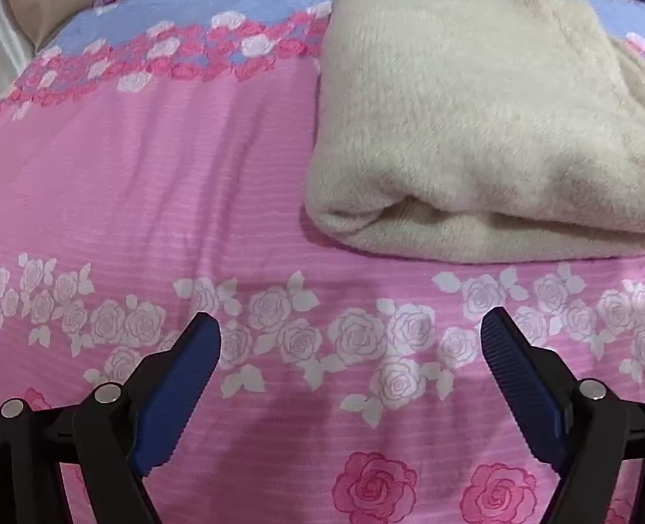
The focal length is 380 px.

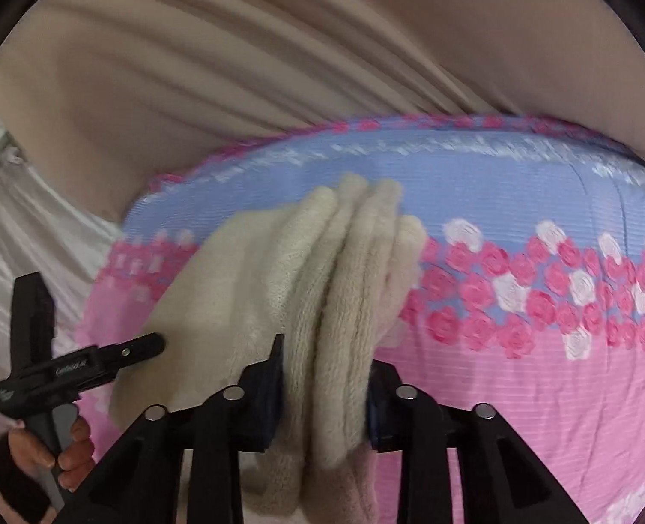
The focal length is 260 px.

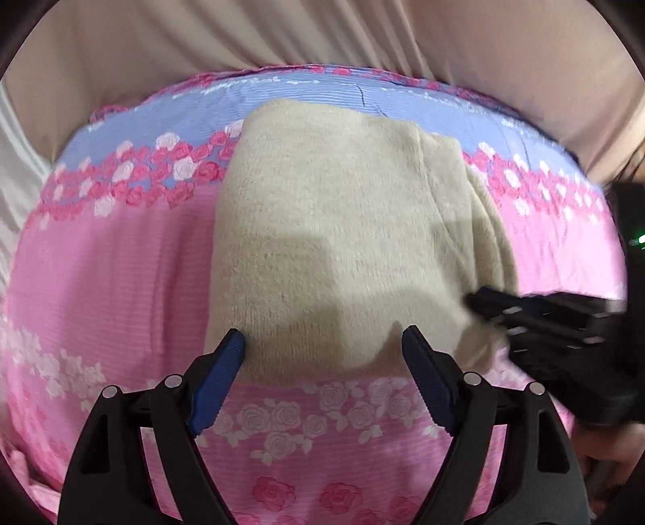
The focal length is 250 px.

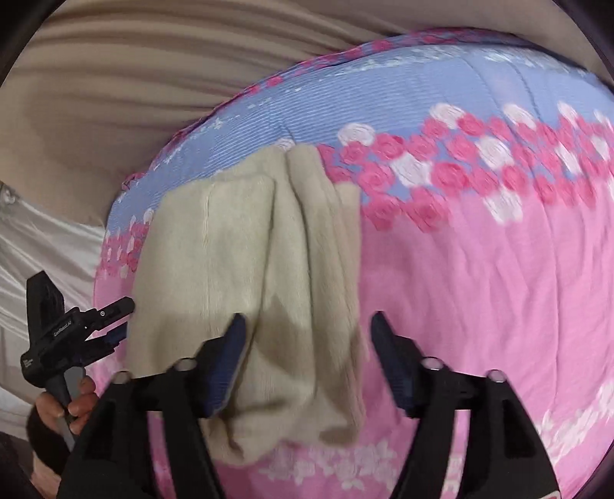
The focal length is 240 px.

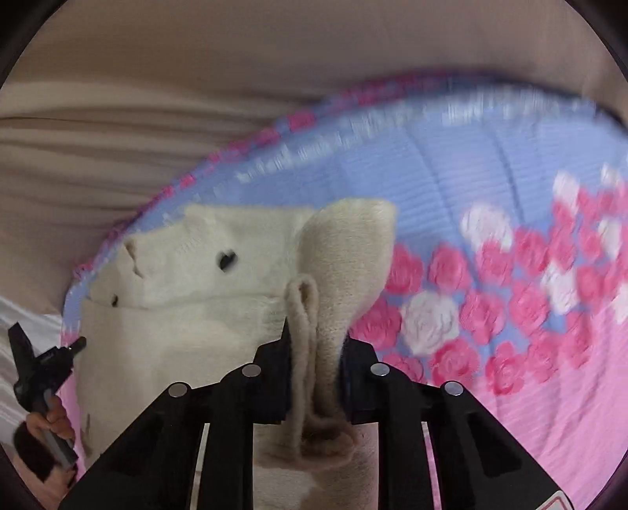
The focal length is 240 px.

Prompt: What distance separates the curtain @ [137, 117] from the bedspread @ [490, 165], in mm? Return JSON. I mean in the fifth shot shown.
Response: {"result_mm": 307}

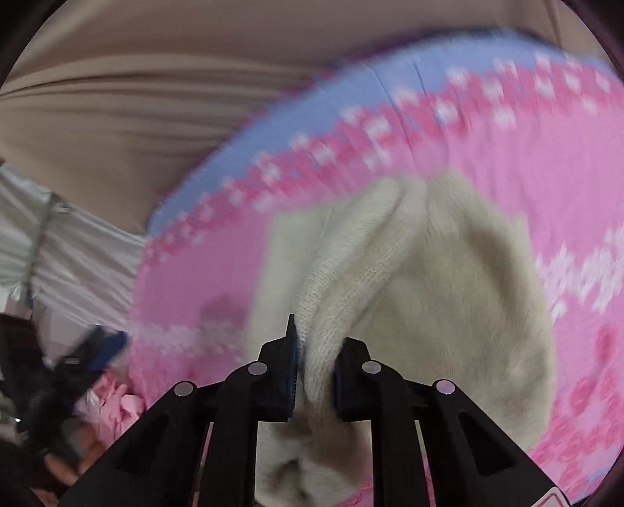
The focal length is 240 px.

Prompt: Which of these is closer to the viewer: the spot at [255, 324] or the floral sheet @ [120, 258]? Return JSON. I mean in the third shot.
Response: {"result": "spot at [255, 324]"}

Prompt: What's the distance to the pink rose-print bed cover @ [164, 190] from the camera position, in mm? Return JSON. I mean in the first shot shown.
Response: {"result_mm": 223}

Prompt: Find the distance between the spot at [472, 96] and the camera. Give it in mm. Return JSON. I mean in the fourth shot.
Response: {"result_mm": 164}

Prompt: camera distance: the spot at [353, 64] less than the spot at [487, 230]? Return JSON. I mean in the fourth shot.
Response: {"result": false}

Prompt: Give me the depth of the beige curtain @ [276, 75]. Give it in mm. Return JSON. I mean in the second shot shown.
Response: {"result_mm": 257}

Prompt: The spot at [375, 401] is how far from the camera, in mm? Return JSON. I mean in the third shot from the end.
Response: {"result_mm": 147}

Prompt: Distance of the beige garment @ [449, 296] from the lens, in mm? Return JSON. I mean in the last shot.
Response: {"result_mm": 166}

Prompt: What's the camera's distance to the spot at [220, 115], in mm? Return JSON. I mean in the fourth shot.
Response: {"result_mm": 333}

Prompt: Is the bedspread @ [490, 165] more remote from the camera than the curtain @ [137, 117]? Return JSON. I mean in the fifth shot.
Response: {"result": false}

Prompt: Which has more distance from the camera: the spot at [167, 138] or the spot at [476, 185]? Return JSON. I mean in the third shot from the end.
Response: {"result": "spot at [167, 138]"}

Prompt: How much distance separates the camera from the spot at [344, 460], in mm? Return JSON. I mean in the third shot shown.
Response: {"result_mm": 151}

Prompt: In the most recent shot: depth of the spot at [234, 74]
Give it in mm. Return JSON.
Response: {"result_mm": 306}

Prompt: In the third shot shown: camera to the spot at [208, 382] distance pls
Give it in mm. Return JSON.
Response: {"result_mm": 75}

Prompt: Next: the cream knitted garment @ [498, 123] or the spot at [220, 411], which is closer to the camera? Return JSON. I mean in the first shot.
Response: {"result": "cream knitted garment @ [498, 123]"}

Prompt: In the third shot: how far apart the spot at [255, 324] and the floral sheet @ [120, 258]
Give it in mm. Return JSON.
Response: {"result_mm": 196}

